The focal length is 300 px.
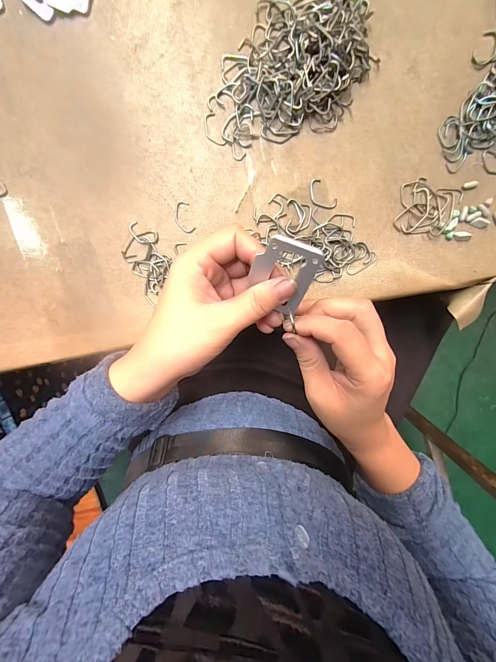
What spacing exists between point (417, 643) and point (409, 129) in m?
0.379

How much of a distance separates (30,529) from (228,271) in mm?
219

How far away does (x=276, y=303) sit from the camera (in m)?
0.188

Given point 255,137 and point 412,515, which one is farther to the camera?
point 255,137

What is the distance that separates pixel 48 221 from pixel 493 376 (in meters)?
1.429

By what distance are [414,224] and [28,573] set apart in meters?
0.405

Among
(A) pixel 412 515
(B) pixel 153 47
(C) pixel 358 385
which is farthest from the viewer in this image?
(B) pixel 153 47

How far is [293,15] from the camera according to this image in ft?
0.898

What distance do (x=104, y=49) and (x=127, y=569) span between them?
0.411m

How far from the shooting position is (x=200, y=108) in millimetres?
289

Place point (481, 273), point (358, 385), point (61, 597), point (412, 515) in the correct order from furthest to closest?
point (481, 273)
point (412, 515)
point (358, 385)
point (61, 597)

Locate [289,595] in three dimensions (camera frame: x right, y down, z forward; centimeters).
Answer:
(2.1, 13.6, 15.5)

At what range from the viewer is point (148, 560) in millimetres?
148

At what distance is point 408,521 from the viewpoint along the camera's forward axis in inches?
10.07

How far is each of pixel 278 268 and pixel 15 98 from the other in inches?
12.72

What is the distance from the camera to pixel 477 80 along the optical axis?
0.913 feet

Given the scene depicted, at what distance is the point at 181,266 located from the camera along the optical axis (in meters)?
0.188

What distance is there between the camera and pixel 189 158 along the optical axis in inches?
11.73

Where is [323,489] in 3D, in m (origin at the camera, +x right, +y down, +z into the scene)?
(0.051, 0.107, 0.204)

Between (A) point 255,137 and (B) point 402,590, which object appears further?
(A) point 255,137

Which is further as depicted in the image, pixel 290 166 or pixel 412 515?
pixel 290 166

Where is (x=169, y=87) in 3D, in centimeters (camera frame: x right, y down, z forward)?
(-7.5, -23.2, 28.9)

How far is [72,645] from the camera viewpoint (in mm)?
125
